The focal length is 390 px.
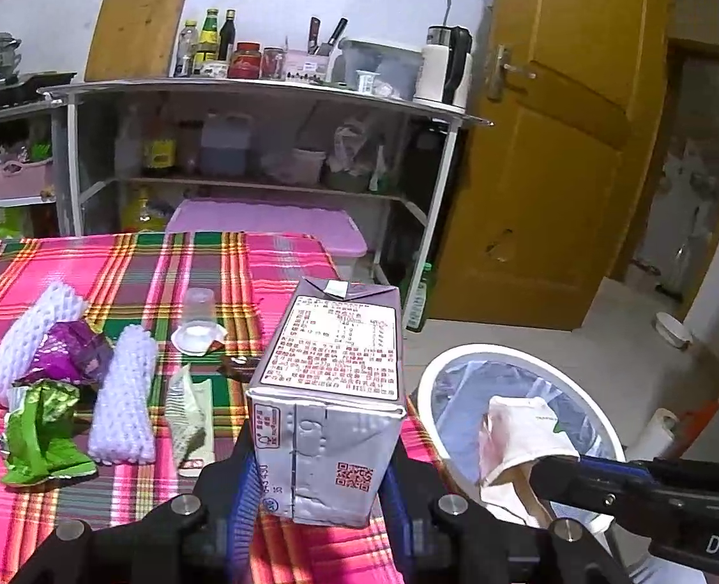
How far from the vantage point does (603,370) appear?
136.9 centimetres

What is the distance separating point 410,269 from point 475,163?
1.323ft

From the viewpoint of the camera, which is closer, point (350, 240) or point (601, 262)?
point (350, 240)

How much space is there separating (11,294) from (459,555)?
456mm

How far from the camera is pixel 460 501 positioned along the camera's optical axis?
0.249 ft

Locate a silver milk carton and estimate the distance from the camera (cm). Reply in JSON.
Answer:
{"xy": [333, 392], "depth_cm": 8.6}

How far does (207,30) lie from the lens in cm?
101.0

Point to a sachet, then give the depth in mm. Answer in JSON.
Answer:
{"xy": [192, 411], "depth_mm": 229}

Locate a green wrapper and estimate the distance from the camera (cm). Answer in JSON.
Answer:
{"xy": [39, 430], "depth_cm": 15.3}

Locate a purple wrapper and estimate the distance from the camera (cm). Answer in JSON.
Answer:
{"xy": [68, 353], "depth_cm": 18.6}

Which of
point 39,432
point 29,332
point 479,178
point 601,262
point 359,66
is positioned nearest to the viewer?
point 39,432

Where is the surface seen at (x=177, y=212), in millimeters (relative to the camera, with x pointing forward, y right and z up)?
(1034, -520, 239)

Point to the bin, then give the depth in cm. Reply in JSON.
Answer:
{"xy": [431, 385], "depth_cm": 34.8}

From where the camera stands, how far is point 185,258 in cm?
42.4

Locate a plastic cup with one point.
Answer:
[198,309]

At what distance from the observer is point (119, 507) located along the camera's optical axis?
0.161m

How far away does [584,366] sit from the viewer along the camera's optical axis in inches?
53.64

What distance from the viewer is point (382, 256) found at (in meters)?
1.544

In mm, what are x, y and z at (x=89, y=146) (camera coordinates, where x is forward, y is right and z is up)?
(879, -760, 444)

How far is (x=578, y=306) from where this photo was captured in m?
1.534

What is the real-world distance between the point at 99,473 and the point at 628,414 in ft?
5.053

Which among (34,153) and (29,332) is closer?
(29,332)

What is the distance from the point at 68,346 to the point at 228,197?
1.125m
